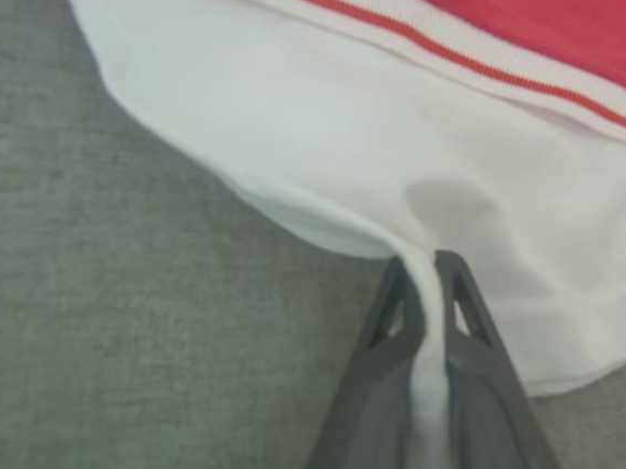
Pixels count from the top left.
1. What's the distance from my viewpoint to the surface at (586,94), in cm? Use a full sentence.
The range from the camera to the surface at (586,94) is 13.4 cm.
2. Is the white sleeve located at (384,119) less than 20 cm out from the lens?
yes
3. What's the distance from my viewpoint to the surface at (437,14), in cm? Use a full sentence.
From the lens, the surface at (437,14) is about 13.4 cm away.
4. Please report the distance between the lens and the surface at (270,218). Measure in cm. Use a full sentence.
The photo places the surface at (270,218) at a depth of 10.4 cm.
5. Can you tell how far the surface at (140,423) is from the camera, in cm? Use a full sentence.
In camera coordinates, the surface at (140,423) has a depth of 8.4 cm.
